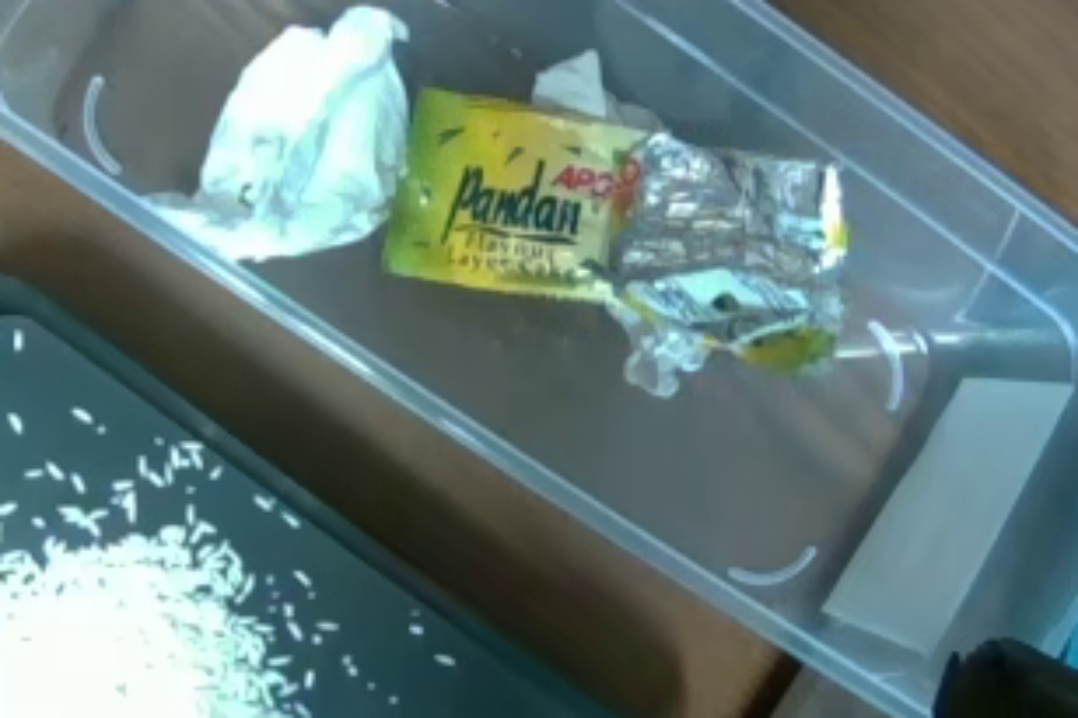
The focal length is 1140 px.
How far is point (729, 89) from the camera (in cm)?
31.8
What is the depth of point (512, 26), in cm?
36.2
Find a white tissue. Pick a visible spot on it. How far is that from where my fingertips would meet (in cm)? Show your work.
Where the fingertips would meet: pixel (392, 705), depth ≈ 9.5 cm
White tissue: pixel (306, 145), depth ≈ 32.6 cm
Ahead = object depth - fingertip depth = 32.6 - 9.5 = 23.1 cm
Right of the fingertips ≈ -2.7 cm
Down from the fingertips ≈ -7.9 cm
Total distance = sqrt(ahead^2 + right^2 + down^2) = sqrt(23.1^2 + (-2.7)^2 + (-7.9)^2) = 24.6 cm
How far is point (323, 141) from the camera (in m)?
0.328
